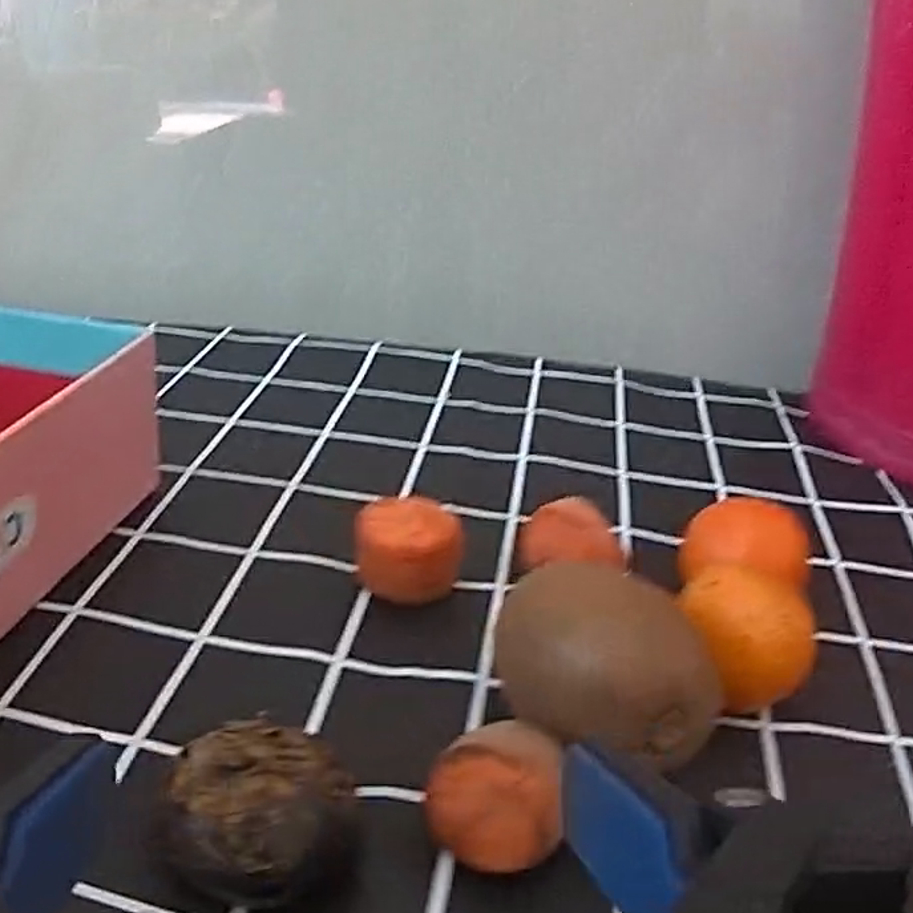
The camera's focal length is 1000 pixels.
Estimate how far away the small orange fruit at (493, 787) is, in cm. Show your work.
Physical span ≈ 3.1 cm
Edges: (493, 723), (493, 875)
Span in the image = 875 - 723 = 152 px
Depth = focal length * physical span / span in the image = 1000 * 3.1 / 152 = 20.4 cm
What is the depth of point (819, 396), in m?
0.417
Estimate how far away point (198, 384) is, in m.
0.433
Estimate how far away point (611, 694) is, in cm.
20.1
